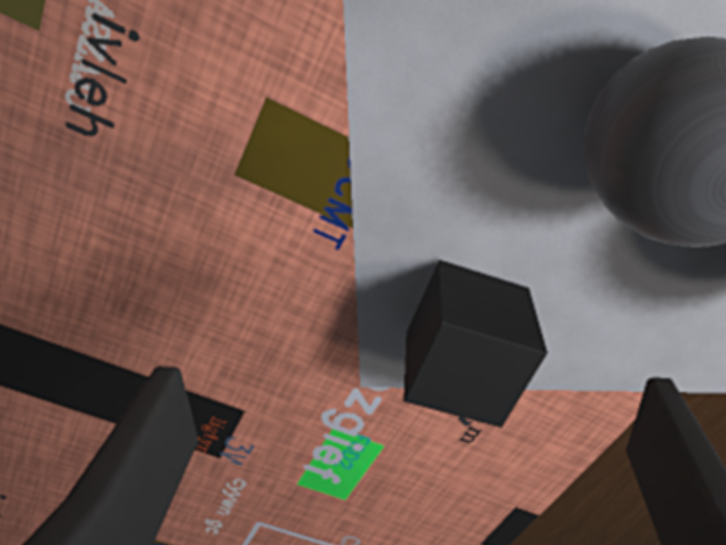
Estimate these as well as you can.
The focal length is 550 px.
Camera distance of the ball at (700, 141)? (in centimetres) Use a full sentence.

The camera depth at the ball at (700, 141) is 13.5 centimetres.

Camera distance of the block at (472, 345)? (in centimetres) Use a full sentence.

The camera depth at the block at (472, 345) is 20.7 centimetres.

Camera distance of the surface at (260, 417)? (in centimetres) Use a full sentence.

The camera depth at the surface at (260, 417) is 30.2 centimetres.

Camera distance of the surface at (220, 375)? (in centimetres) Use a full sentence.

The camera depth at the surface at (220, 375) is 28.8 centimetres.

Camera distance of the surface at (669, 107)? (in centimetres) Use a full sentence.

The camera depth at the surface at (669, 107) is 13.9 centimetres.

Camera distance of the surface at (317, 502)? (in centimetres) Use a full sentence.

The camera depth at the surface at (317, 502) is 33.8 centimetres.

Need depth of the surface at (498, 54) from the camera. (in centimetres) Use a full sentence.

The estimated depth of the surface at (498, 54) from the camera is 18.6 centimetres.

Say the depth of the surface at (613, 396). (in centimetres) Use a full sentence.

The estimated depth of the surface at (613, 396) from the camera is 27.3 centimetres.

